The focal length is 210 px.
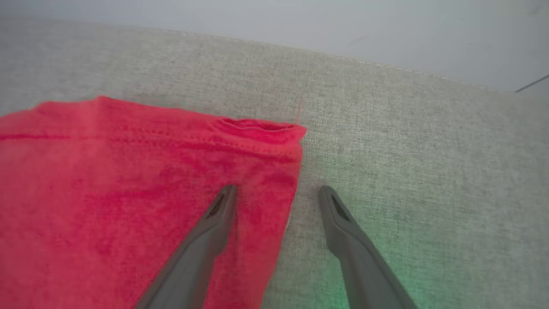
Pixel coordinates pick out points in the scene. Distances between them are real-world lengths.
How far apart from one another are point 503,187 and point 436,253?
0.197ft

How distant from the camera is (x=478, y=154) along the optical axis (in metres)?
0.12

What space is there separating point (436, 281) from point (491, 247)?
36 mm

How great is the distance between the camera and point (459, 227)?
0.355 feet

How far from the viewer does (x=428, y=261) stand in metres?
0.10

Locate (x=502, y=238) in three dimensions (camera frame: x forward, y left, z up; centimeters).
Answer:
(10.5, -12.0, -4.4)

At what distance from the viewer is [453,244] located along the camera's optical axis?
0.345 ft

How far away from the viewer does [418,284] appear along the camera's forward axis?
0.10 metres

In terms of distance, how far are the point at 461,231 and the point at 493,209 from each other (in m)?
0.03

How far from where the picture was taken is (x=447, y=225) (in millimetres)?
109

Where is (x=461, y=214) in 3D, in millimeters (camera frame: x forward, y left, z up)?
(111, -101, -32)

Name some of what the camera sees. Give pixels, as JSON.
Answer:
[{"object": "garment", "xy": [107, 193]}]

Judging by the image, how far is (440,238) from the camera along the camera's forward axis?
10.7cm

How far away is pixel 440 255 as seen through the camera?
104mm

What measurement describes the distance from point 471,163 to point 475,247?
4.7 cm
